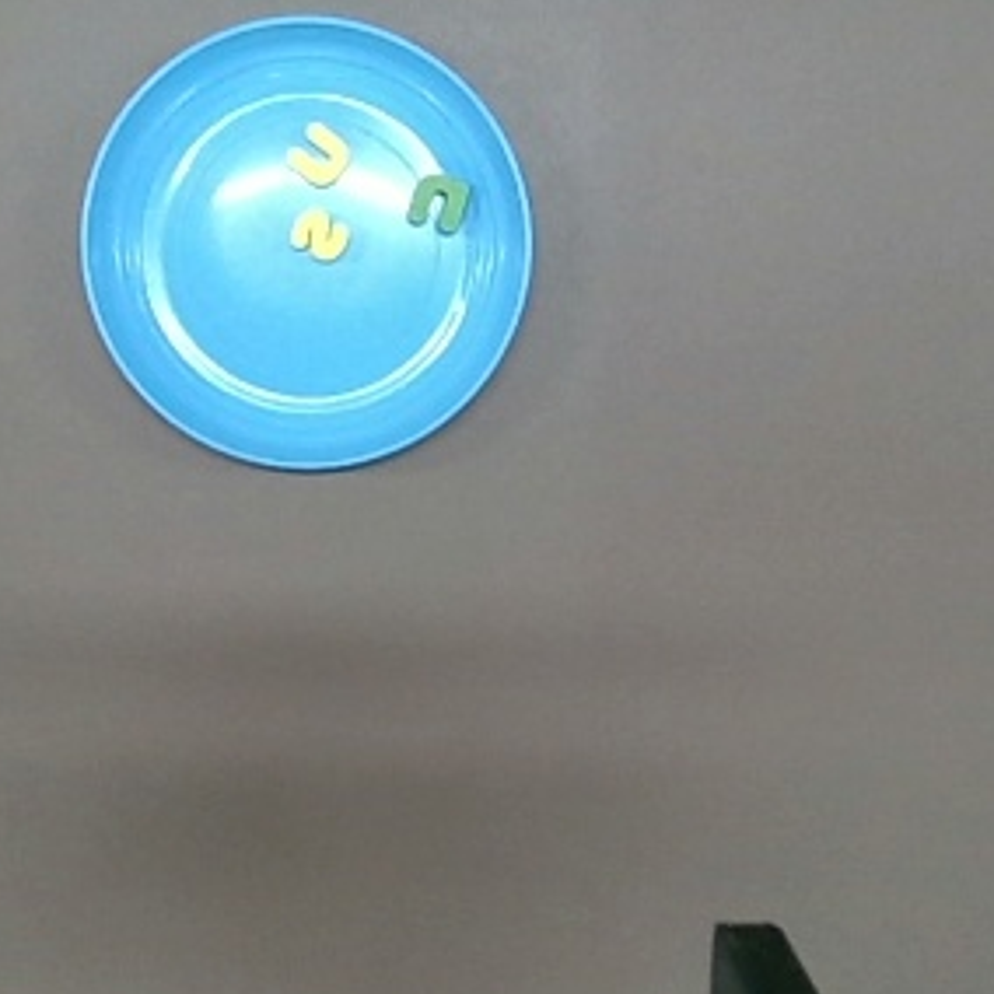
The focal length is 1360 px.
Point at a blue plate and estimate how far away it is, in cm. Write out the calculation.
Location: (302, 211)
Opposite edges: (82, 243), (530, 243)
Apparent size = 530 - 82 = 448 px
Real size ~ 19.7 cm
Distance = focal length * real size / apparent size = 1360 * 19.7 / 448 = 59.8 cm
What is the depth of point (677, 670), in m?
0.642
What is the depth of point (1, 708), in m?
0.636
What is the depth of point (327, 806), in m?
0.644
